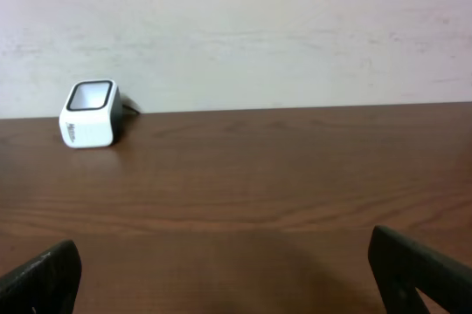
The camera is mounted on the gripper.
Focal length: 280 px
Q: lateral offset of the white barcode scanner from the end effector's fingertips. [centimeters] 21.3 centimeters to the left
How much more must the gripper move forward for its fingers to be level with the white barcode scanner (centimeters)? 37.8 centimeters
